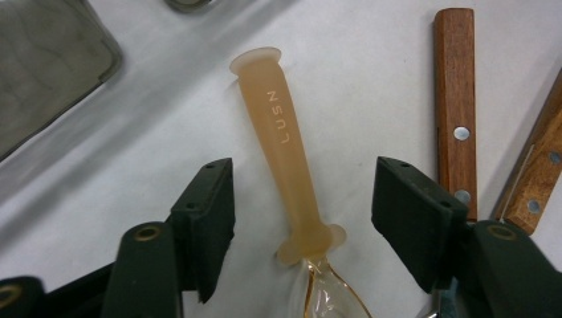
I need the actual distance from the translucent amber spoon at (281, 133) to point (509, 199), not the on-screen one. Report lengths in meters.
Around 0.105 m, point to point.
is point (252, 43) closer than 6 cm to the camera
no
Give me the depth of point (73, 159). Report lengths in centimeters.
10.6 cm from the camera.
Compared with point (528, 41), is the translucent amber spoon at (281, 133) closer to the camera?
yes
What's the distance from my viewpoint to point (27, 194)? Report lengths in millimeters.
About 102 mm from the camera.
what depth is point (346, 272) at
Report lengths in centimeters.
I'd estimate 11.6 cm.
